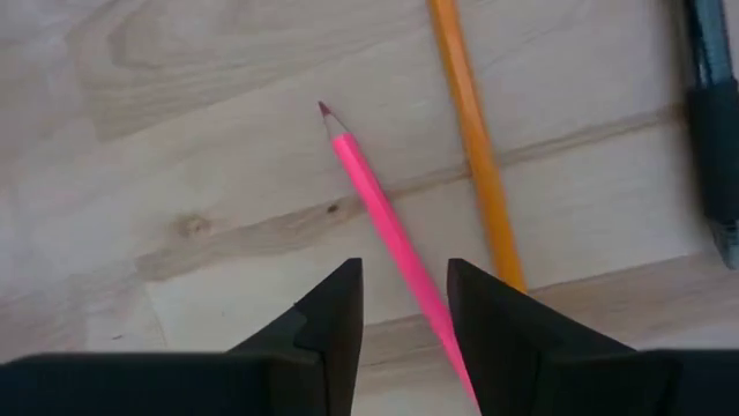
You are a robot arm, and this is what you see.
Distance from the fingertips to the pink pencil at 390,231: 2.4 cm.
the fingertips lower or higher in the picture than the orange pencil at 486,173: Lower.
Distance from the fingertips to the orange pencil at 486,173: 4.3 cm.
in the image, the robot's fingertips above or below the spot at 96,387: Above.
